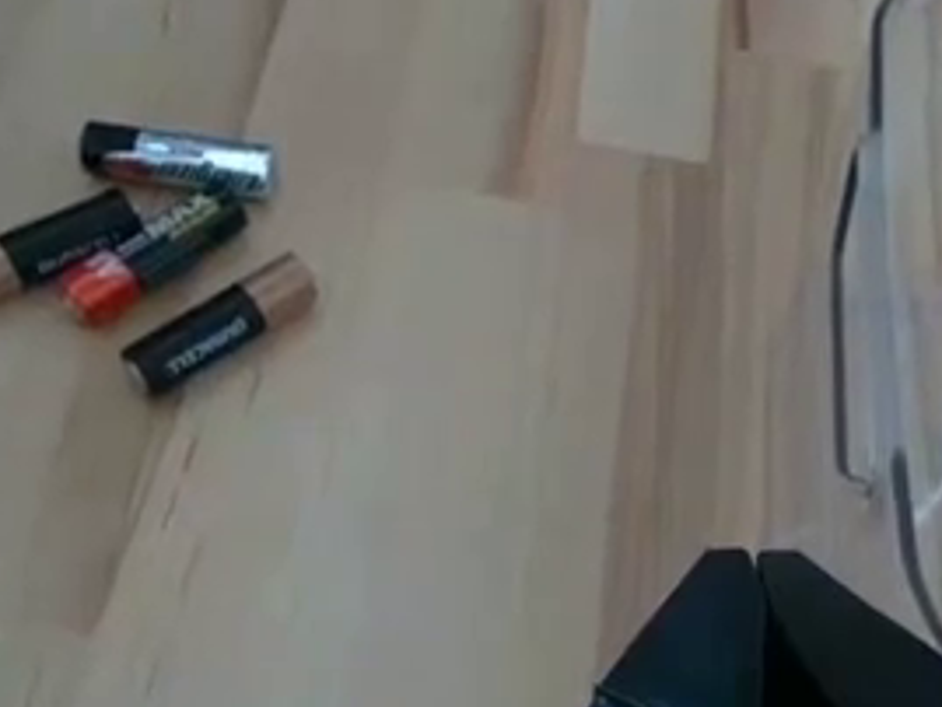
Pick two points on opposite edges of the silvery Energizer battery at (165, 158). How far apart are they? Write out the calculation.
Physical size ≈ 4.8 cm
Opposite edges: (83, 147), (274, 174)
Size in pixels = √((274 - 83)² + (174 - 147)²) = 193 px
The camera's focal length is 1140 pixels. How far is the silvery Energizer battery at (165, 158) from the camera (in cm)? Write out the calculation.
Distance = focal length · physical size / size in pixels = 1140 · 4.8 / 193 = 28.4 cm
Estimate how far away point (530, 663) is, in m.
0.258
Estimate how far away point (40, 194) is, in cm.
29.5
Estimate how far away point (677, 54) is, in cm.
36.2
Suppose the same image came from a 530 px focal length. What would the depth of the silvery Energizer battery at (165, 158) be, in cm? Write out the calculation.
Distance = focal length · physical size / size in pixels = 530 · 4.8 / 193 = 13.2 cm
